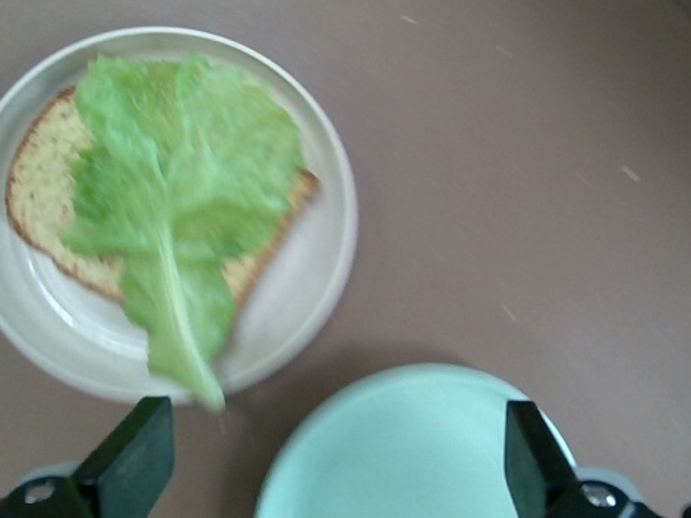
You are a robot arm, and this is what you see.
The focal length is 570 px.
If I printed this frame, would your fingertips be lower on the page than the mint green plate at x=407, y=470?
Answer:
no
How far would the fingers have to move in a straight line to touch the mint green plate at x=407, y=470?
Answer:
19.5 centimeters
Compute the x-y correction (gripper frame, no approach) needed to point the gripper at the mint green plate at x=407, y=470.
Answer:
2.8 centimeters right, then 11.4 centimeters down
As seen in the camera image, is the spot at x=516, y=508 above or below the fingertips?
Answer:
below
